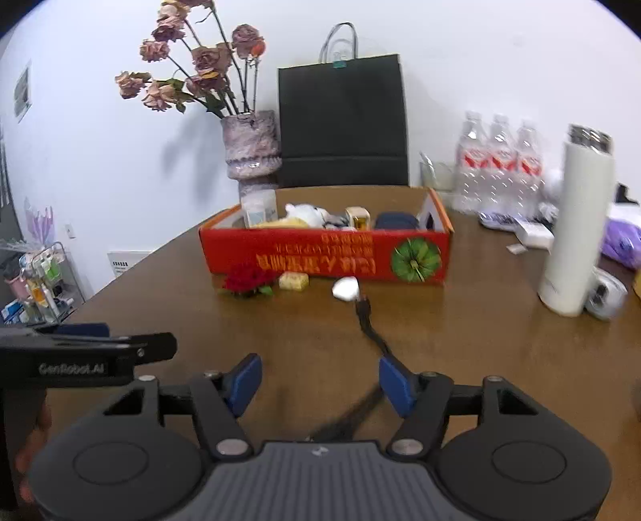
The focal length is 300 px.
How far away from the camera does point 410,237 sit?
31.3 cm

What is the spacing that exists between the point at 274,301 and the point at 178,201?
69.7 cm

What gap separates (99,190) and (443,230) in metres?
1.27

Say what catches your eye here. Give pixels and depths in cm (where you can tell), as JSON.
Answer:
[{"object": "small yellow packet", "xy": [293, 281], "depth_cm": 35.9}, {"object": "white charger", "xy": [345, 289], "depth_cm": 33.0}, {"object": "black cable", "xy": [366, 322]}, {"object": "red cardboard box", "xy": [324, 253], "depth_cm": 35.1}, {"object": "white thermos", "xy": [573, 229], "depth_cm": 22.2}]

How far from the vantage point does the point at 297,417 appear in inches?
8.10

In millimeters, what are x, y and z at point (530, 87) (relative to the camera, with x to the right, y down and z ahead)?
(441, -423, 406)

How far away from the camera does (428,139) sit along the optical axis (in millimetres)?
557

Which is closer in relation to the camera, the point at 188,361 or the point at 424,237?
the point at 188,361

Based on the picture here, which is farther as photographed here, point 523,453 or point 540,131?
point 540,131

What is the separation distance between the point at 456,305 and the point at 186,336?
0.984 ft

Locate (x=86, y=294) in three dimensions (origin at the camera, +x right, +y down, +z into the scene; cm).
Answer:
(-142.8, 4.7, 138.7)

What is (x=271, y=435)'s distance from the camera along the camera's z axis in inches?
7.59

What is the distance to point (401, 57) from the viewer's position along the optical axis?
0.47 meters

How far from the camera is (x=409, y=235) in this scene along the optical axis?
312mm

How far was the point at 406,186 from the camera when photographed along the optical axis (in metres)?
0.50

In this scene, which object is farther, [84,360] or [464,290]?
[464,290]

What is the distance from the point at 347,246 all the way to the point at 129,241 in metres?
1.06

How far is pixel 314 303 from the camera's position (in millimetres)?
333
